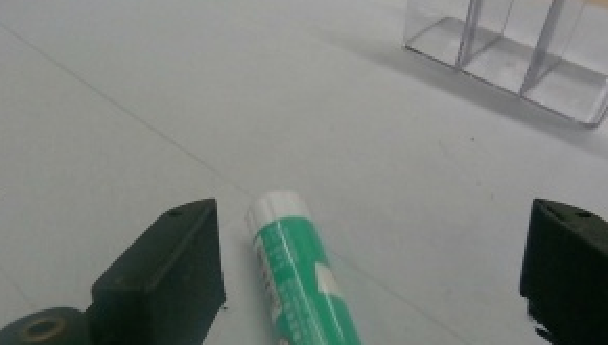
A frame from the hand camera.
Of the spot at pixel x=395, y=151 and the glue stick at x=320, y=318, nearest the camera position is the glue stick at x=320, y=318.
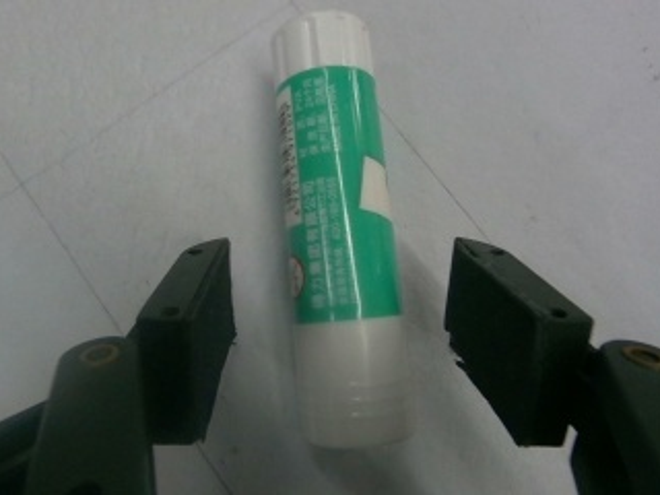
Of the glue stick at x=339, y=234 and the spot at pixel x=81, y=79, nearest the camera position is the glue stick at x=339, y=234.
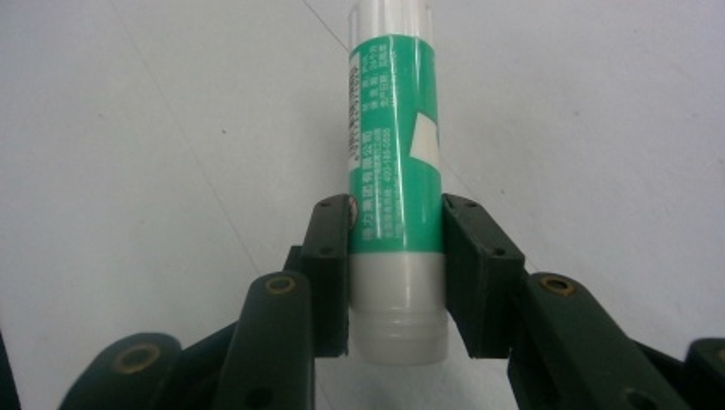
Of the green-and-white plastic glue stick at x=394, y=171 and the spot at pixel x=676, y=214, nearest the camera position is the green-and-white plastic glue stick at x=394, y=171.
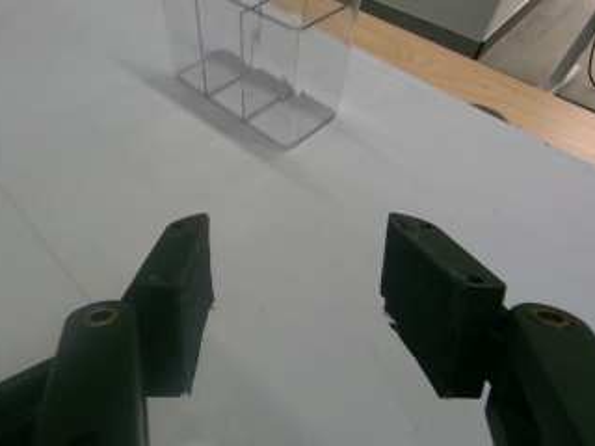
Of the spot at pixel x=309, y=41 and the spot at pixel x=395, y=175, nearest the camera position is the spot at pixel x=309, y=41.
